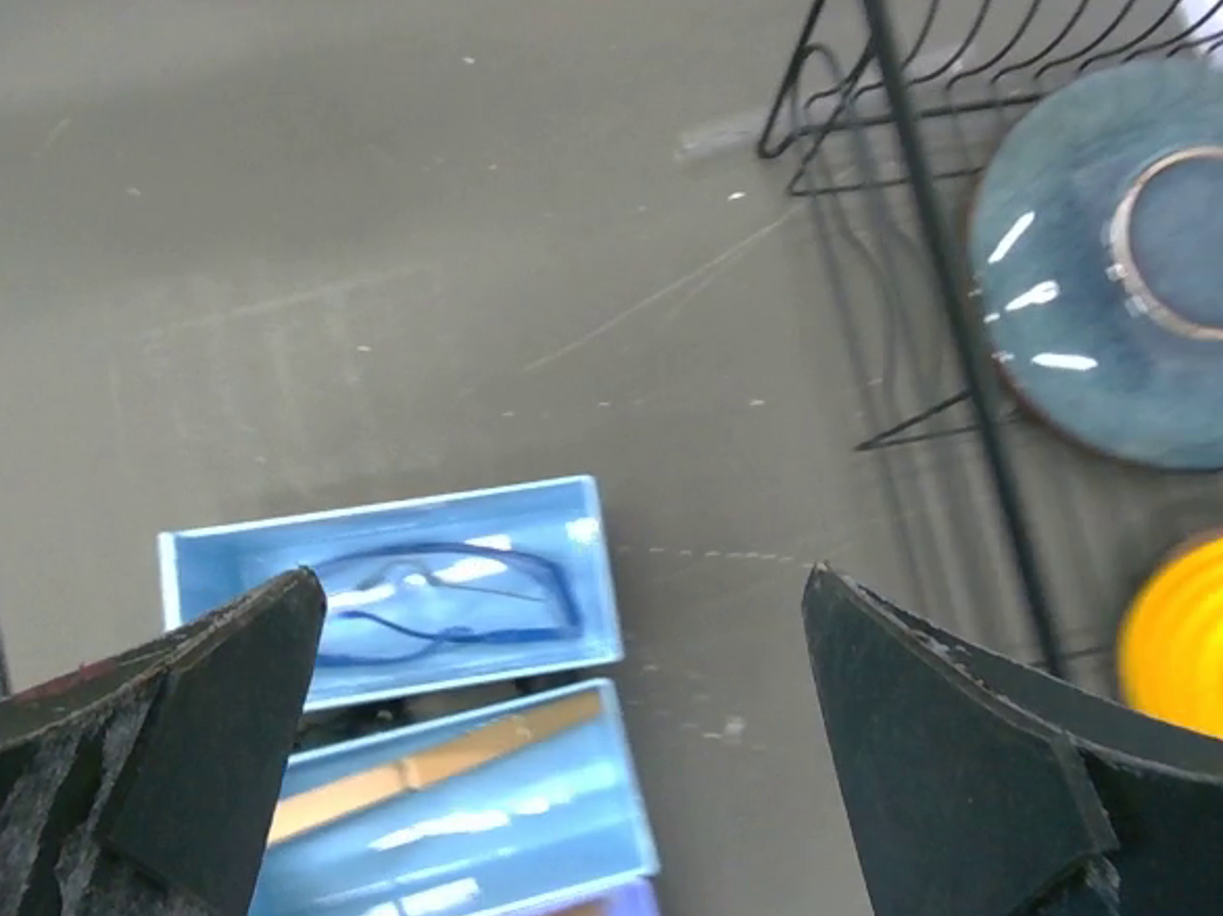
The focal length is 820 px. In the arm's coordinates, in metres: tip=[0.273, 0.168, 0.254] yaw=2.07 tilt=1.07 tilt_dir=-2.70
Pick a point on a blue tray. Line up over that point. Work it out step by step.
Blue tray: at (543, 825)
Where the gripper would land: (515, 621)
Offset right in the image ≈ 0.016 m
Offset up in the image ≈ -0.091 m
Image right, in the arm's axes = (cos(yaw), sin(yaw)) = (cos(2.07), sin(2.07)) = (-0.479, 0.878)
Image up, in the arm's axes = (-sin(yaw), cos(yaw)) = (-0.878, -0.479)
Move = offset right × image right + offset up × image up = 0.016 × (-0.479, 0.878) + (-0.091) × (-0.878, -0.479) = (0.072, 0.058) m
Goal = tip + move = (0.273, 0.168) + (0.072, 0.058) = (0.345, 0.226) m
Distance to move = √(0.072² + 0.058²) = 0.092 m
Lined up before the move (within 0.02 m)? 0.092 ≥ 0.02, so no
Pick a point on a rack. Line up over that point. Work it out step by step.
Rack: at (965, 455)
Where the gripper would land: (515, 621)
Offset right in the image ≈ 0.229 m
Offset up in the image ≈ 0.085 m
Image right, in the arm's axes = (cos(yaw), sin(yaw)) = (cos(2.07), sin(2.07)) = (-0.479, 0.878)
Image up, in the arm's axes = (-sin(yaw), cos(yaw)) = (-0.878, -0.479)
Move = offset right × image right + offset up × image up = 0.229 × (-0.479, 0.878) + 0.085 × (-0.878, -0.479) = (-0.184, 0.160) m
Goal = tip + move = (0.273, 0.168) + (-0.184, 0.160) = (0.089, 0.328) m
Distance to move = √((-0.184)² + 0.160²) = 0.244 m
Lined up before the move (within 0.02 m)? 0.244 ≥ 0.02, so no
